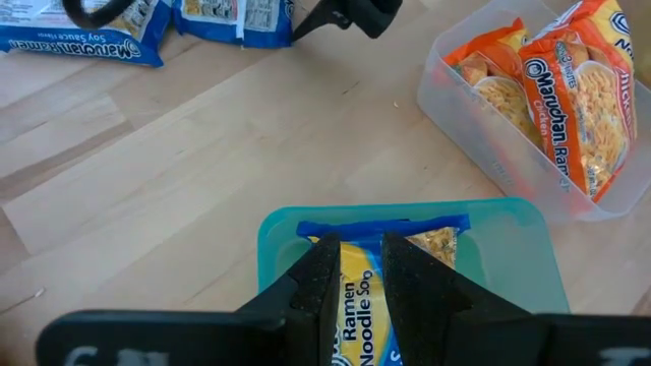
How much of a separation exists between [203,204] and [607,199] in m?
0.300

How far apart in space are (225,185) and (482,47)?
0.766 ft

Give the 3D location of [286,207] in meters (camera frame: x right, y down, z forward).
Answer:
(-0.032, 0.017, 0.252)

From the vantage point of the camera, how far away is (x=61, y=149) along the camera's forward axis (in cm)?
24.8

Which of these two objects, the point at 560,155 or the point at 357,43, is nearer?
the point at 560,155

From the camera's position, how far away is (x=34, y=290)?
0.702 feet

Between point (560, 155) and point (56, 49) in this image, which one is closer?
point (560, 155)

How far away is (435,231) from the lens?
0.696 feet

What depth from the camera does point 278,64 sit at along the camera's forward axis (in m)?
0.302

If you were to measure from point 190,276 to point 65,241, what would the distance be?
9.0 centimetres

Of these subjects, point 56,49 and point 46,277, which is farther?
point 56,49

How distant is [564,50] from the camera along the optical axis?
0.202 m

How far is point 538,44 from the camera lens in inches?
8.10

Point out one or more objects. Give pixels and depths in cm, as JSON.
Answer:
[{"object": "blue-yellow packet", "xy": [355, 304], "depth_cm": 20.6}]

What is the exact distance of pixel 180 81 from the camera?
28.3 cm

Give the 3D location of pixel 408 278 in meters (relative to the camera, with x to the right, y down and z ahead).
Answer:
(0.019, 0.022, 0.078)

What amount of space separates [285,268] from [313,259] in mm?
166

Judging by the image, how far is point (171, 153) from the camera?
26.0cm
